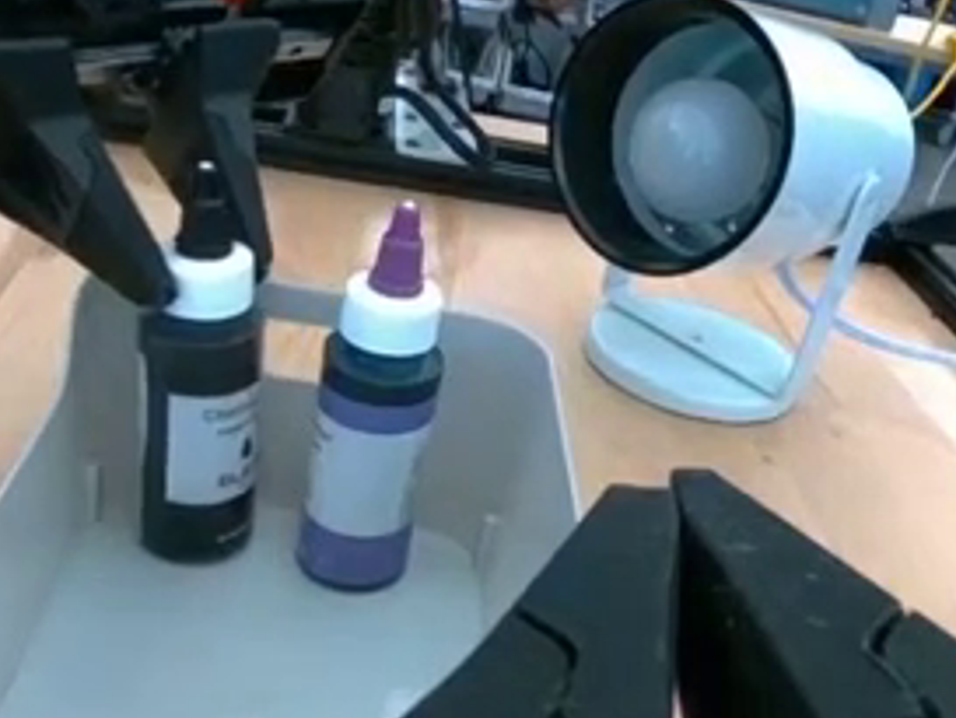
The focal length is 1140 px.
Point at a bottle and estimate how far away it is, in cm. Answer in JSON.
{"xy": [379, 366], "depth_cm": 31.2}
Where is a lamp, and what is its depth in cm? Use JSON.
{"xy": [730, 131], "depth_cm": 45.2}
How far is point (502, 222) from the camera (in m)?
0.664
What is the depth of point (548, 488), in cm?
31.5
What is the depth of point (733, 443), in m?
0.486
